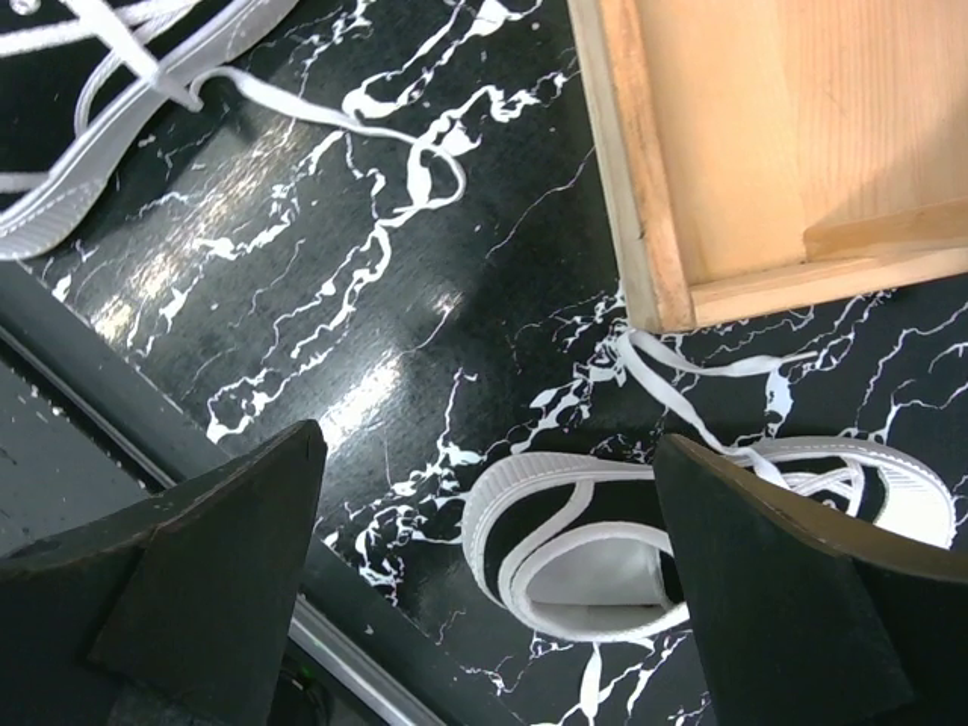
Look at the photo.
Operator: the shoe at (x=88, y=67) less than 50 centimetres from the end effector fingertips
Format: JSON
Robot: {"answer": true}
